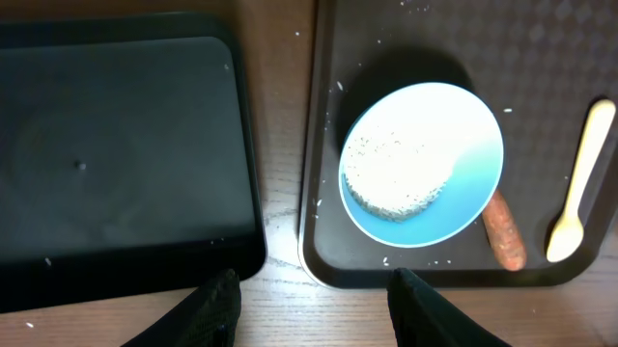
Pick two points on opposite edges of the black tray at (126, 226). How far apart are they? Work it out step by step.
Actual size ≈ 20.9 cm
Opposite edges: (116, 19), (133, 293)
Apparent size = √((133 − 116)² + (293 − 19)²) = 275 px
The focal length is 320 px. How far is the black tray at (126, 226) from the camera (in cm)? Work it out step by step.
Distance from the camera = focal length × actual size / apparent size = 320 × 20.9 / 275 = 24.3 cm
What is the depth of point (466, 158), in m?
0.25
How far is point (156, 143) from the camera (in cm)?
23.7
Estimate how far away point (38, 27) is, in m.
0.20
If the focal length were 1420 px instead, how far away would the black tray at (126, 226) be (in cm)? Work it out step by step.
Distance from the camera = focal length × actual size / apparent size = 1420 × 20.9 / 275 = 107.9 cm
